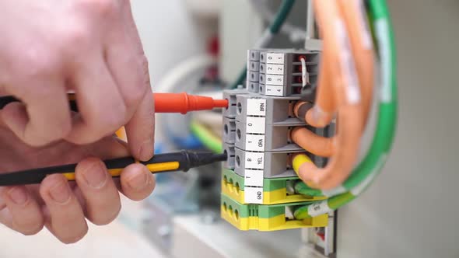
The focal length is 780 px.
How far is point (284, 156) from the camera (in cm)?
37.2
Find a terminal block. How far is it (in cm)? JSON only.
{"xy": [266, 141], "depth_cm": 36.8}
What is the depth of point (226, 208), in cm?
39.4
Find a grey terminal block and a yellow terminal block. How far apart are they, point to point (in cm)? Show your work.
Grey terminal block: at (264, 162), depth ≈ 36.9 cm
Yellow terminal block: at (265, 216), depth ≈ 37.4 cm
Offset across the image ≈ 2.6 cm
Depth offset = 37.4 - 36.9 = 0.5 cm
Distance = √(offset across the image² + depth offset²) = √(2.6² + 0.5²) = 2.6 cm
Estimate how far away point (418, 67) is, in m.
0.370
